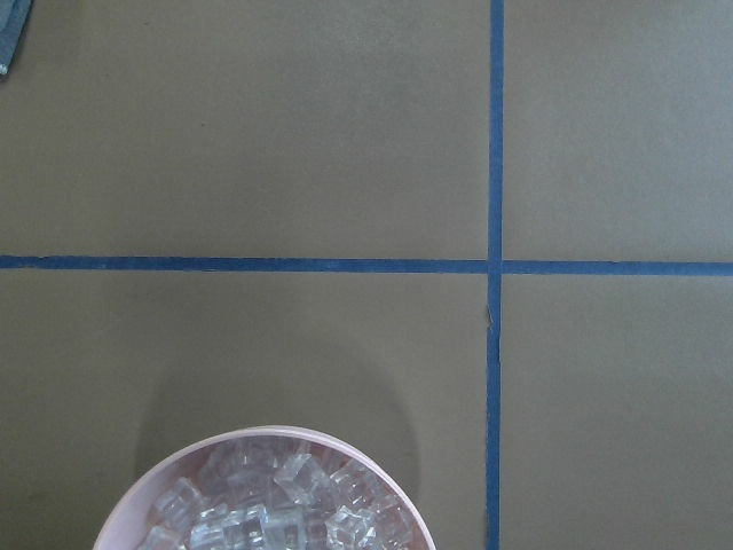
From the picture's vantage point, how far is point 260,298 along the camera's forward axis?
393mm

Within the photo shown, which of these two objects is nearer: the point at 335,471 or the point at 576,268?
the point at 335,471

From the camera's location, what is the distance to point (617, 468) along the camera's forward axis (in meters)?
0.396

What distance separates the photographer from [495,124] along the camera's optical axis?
0.398 meters

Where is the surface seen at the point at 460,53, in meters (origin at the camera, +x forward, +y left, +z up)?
(0.399, -0.070, 0.166)

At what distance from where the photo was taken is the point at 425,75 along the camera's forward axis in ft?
1.305

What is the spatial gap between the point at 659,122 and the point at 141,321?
41.6 cm

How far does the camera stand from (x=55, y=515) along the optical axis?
38.6cm

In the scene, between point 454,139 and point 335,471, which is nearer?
point 335,471

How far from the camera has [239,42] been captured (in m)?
0.395

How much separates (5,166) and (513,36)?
1.285 feet

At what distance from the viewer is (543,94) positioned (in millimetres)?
399

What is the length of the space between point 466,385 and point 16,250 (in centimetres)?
34.8

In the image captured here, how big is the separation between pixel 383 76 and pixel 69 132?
0.237 m

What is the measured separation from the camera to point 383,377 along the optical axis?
0.393 m

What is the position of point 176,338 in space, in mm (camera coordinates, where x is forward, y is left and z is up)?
(391, 141, -48)

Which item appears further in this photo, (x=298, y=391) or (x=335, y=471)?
(x=298, y=391)

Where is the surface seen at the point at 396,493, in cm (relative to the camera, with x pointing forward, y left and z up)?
(29.7, -1.6, -12.3)

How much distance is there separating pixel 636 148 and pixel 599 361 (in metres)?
0.163

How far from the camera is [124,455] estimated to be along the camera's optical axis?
15.28 inches

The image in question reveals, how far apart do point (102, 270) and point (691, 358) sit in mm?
445
